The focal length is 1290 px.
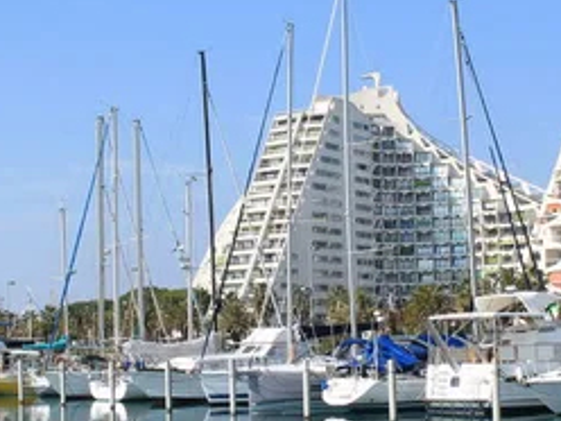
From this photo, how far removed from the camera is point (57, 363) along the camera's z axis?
2569 inches

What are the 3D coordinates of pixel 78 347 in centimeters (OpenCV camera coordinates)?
(-1041, 705, 6651)

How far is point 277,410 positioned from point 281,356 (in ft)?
19.2

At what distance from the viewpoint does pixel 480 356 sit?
145ft

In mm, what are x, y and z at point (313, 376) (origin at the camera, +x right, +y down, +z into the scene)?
(1291, 6554, 50715)

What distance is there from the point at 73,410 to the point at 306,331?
12.6 m

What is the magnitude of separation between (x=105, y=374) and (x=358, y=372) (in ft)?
49.7

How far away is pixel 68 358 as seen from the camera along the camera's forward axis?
64.7m

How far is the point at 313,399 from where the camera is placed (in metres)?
49.6

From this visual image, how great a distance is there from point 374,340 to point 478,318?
7.17 metres

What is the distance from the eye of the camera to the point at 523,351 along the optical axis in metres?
44.3

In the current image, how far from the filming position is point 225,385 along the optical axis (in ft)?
169

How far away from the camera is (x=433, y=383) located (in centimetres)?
4398

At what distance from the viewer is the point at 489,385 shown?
4196 cm

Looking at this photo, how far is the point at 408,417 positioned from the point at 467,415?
145 inches

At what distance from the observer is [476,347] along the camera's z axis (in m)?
44.3

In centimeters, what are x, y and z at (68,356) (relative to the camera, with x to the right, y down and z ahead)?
(-1073, 741, 6556)
